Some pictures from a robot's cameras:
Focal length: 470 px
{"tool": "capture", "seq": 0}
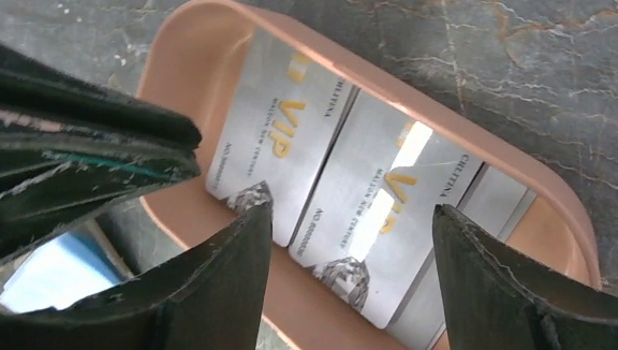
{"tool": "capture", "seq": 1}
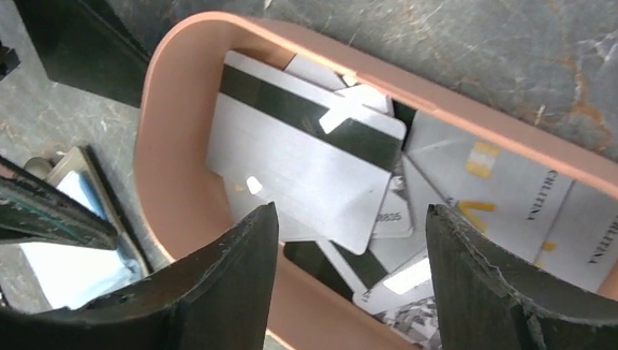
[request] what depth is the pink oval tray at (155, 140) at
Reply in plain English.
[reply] Approximately 19.1 centimeters.
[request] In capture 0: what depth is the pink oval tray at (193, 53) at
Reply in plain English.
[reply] I'd estimate 20.6 centimeters.
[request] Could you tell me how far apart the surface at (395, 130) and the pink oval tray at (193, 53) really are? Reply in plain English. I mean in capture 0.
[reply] Just about 9.6 centimeters.
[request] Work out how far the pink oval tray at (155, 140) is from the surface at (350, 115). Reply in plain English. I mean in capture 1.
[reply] Close to 8.0 centimeters.
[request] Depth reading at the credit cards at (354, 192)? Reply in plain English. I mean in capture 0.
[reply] I'd estimate 18.8 centimeters.
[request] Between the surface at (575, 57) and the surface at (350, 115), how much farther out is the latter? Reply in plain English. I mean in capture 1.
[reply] My estimate is 3.1 centimeters.
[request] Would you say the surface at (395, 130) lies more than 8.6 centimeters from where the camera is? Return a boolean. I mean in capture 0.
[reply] true
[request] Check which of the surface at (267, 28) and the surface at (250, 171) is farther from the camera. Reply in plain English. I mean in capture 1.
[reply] That would be the surface at (250, 171).
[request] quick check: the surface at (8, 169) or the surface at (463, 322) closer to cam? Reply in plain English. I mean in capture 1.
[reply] That's the surface at (463, 322).
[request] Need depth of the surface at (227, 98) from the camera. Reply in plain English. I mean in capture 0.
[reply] Depth: 21.6 centimeters.
